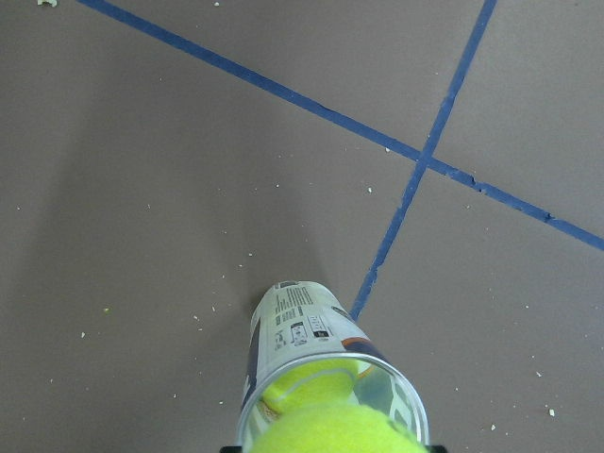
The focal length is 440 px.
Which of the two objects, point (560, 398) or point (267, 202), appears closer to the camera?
point (267, 202)

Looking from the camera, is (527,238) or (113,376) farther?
(527,238)

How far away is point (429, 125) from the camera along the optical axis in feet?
1.257

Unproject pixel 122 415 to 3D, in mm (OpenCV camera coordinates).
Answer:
(-153, 158, 371)

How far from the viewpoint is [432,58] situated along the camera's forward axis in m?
0.381

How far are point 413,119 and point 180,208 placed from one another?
0.701ft

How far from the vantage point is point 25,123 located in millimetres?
355

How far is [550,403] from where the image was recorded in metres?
0.403

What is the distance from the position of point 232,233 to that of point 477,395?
0.264 m

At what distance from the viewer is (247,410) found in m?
0.180

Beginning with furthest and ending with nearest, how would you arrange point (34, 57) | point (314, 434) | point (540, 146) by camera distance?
point (540, 146), point (34, 57), point (314, 434)

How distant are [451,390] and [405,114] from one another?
0.816ft

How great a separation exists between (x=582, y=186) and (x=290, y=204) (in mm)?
266

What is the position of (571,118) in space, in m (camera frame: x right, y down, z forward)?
(0.242, -0.100, 0.393)

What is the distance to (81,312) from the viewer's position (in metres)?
0.365

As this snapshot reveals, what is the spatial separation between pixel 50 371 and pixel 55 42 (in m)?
0.270

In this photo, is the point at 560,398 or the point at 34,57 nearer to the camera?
the point at 34,57

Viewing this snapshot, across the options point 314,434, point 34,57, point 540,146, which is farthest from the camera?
point 540,146

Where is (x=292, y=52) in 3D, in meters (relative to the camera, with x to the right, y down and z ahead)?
(-0.009, -0.149, 0.371)

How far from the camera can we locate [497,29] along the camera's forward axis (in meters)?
0.385

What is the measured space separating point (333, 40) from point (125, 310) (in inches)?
11.32

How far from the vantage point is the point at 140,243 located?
1.203 ft

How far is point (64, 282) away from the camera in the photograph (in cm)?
36.3
